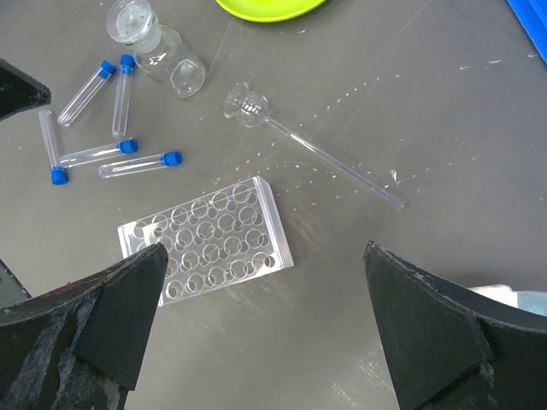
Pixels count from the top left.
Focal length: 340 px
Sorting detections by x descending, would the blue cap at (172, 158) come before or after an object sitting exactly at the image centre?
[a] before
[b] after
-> [b]
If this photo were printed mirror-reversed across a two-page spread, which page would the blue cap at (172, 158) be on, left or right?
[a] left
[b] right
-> [b]
